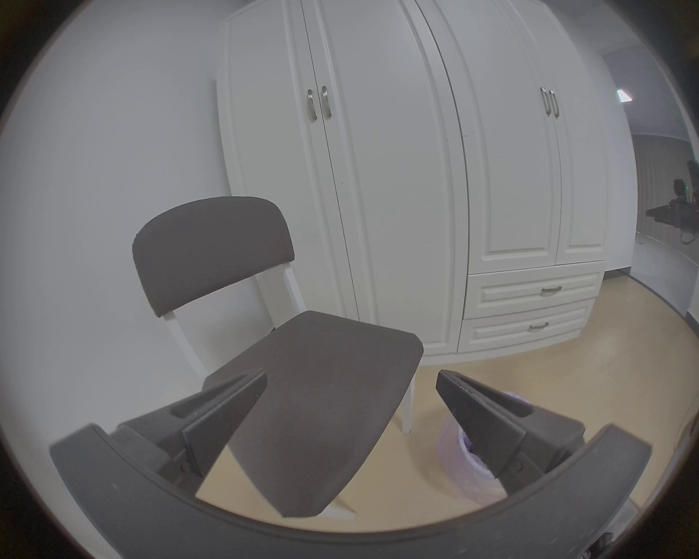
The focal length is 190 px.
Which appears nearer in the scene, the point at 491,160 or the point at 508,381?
the point at 491,160

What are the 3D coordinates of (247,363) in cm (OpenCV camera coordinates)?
(-23.2, 18.9, 37.3)

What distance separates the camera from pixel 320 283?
0.689 m

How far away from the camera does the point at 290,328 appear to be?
483 millimetres

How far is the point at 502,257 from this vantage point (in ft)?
1.732

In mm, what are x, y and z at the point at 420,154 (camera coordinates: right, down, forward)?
(206, -360, 462)

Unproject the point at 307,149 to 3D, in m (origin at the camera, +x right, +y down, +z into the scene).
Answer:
(-0.130, -0.404, 0.506)

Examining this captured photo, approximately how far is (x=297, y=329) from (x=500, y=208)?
0.709m

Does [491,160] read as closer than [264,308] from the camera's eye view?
Yes

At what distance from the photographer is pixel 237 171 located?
563mm

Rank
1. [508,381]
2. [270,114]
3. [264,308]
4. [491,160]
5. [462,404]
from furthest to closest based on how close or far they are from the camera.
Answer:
[264,308] → [508,381] → [270,114] → [491,160] → [462,404]

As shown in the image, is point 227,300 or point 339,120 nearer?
point 339,120

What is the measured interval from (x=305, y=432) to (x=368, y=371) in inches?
5.81

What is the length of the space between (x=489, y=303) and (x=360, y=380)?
59.3 cm

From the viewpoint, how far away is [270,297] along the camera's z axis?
2.476ft

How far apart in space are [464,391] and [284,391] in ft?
1.064

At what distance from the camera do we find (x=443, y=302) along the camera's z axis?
0.635 metres

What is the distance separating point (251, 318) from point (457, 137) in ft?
3.793

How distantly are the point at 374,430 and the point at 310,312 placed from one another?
38.5 cm

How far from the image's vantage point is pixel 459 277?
1.923ft

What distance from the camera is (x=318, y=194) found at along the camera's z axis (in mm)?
560

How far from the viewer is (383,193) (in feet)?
1.729

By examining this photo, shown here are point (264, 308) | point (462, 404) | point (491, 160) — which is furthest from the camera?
point (264, 308)
